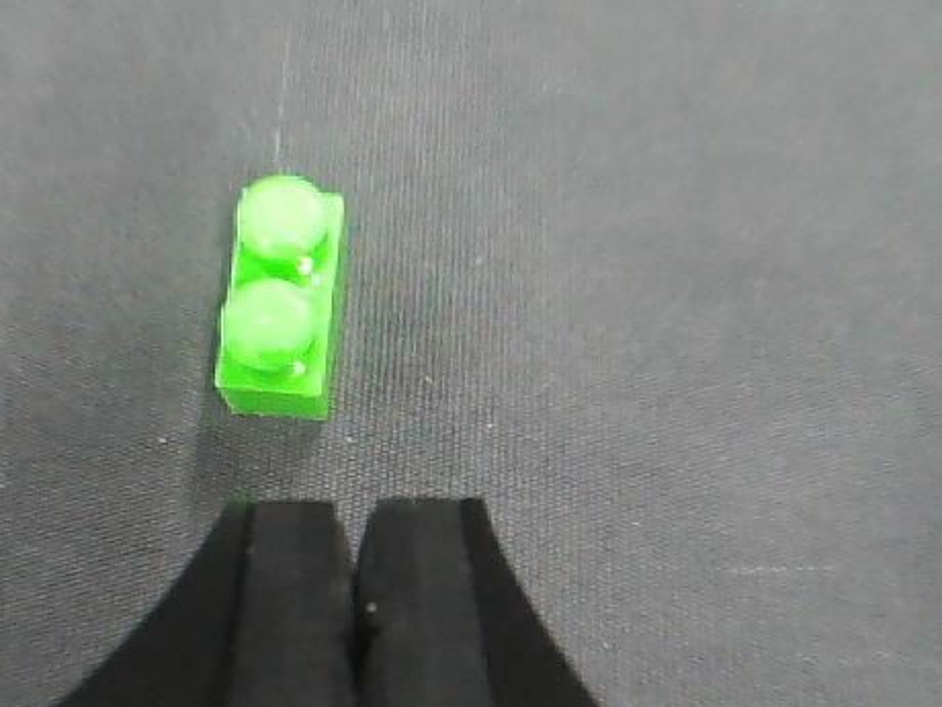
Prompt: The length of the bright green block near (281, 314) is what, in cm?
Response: 7.2

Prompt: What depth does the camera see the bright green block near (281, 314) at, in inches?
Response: 10.9

